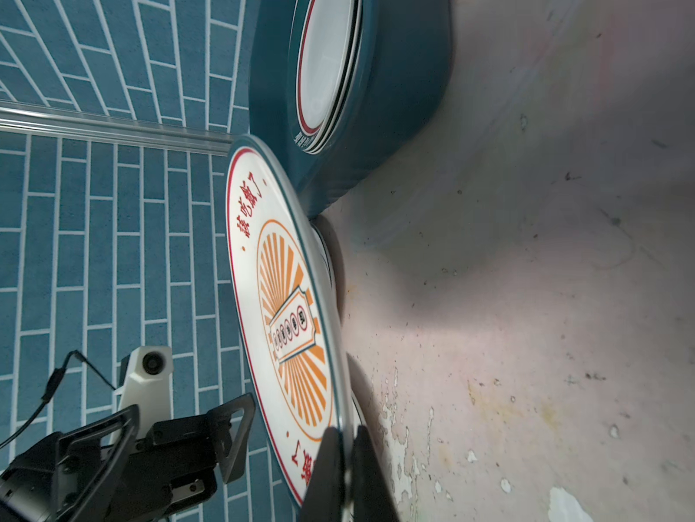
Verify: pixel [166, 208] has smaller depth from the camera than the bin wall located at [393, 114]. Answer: No.
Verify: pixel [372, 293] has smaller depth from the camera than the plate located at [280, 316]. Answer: No.
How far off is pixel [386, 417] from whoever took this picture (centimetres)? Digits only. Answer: 26.7
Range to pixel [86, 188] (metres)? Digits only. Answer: 0.528
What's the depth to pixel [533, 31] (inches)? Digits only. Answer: 5.8
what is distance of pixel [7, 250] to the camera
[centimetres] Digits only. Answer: 46.5
